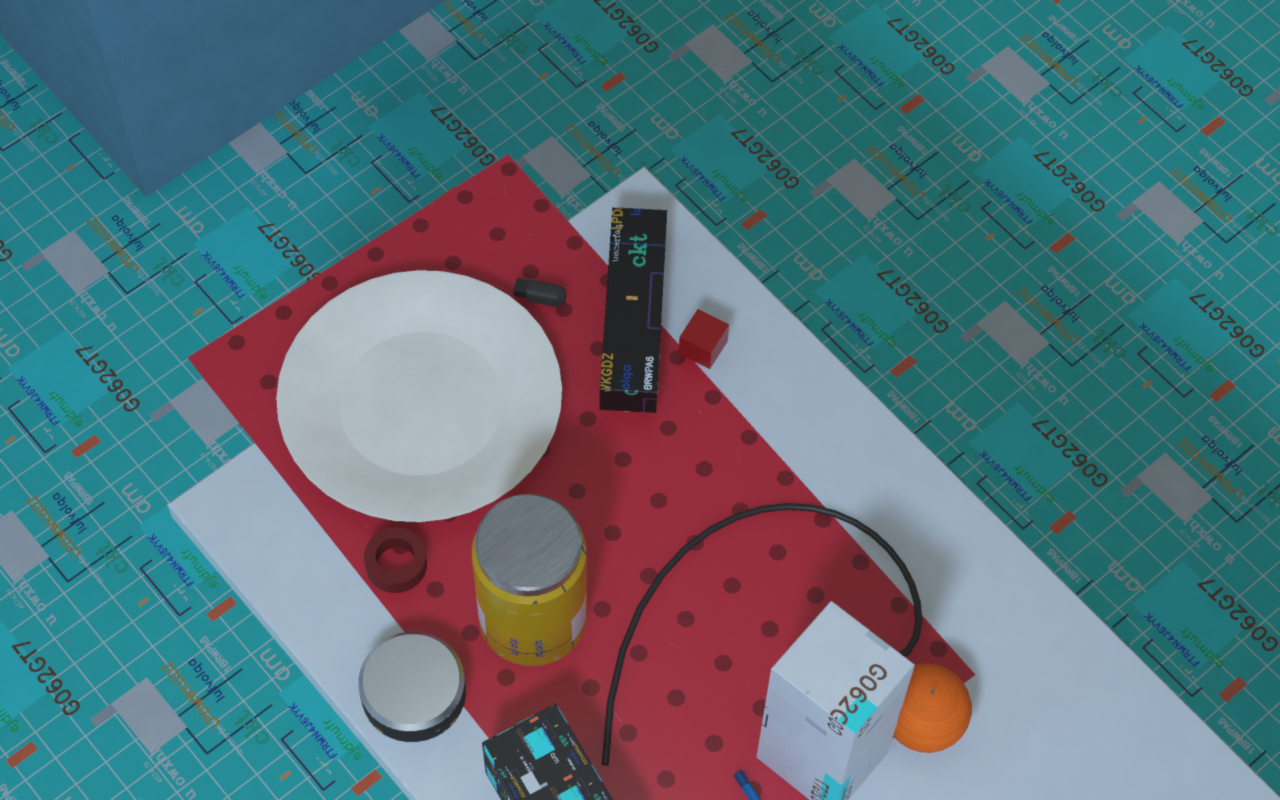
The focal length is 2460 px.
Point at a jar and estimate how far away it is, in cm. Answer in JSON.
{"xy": [530, 579], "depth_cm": 187.9}
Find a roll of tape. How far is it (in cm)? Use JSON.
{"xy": [389, 542], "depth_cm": 204.7}
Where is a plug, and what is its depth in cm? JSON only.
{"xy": [540, 292], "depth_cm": 215.5}
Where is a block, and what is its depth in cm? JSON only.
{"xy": [703, 339], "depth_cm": 212.1}
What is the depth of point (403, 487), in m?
2.075
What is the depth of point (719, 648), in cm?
202.0
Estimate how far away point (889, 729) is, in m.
1.905
